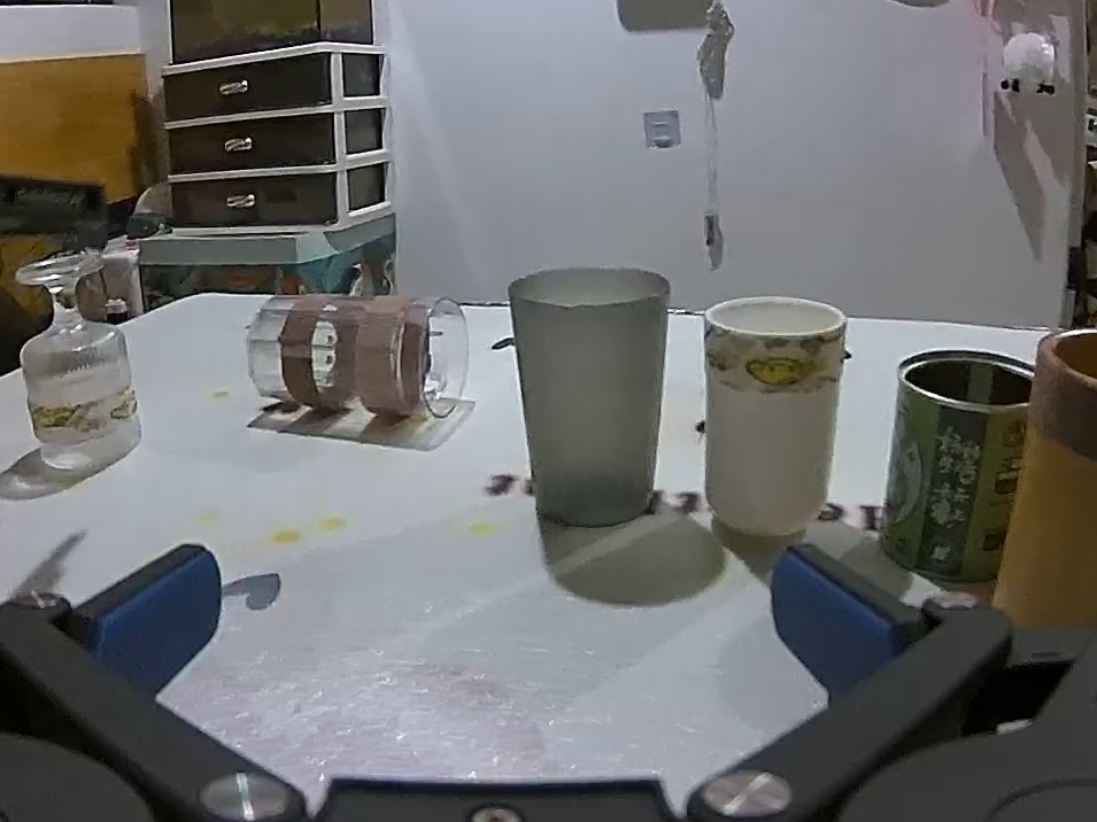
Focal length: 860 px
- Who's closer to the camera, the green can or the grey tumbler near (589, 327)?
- The green can is in front.
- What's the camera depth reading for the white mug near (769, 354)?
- The white mug near (769, 354) sits about 341 mm away.
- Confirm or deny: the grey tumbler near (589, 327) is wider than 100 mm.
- No.
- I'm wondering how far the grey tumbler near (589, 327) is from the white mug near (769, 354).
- About 78 mm, straight-line.
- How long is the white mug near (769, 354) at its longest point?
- About 110 mm, I think.
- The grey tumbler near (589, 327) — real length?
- Estimated 123 mm.
